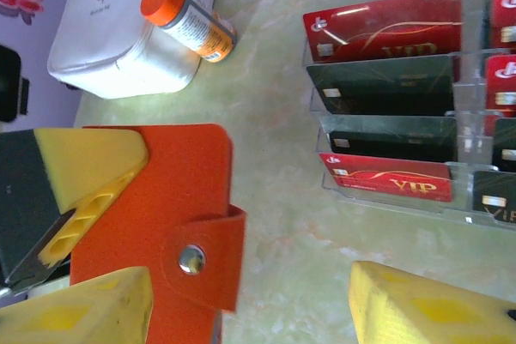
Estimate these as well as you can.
### If you numbered the red credit card @ (500, 65) and the red VIP card @ (397, 177) from left to right, which would get number 1: the red VIP card @ (397, 177) or the red credit card @ (500, 65)?
the red VIP card

### Sweeping a sheet leftward across the whole view, which ends up covered last: the red VIP card @ (397, 177) or the red credit card @ (500, 65)?
the red VIP card

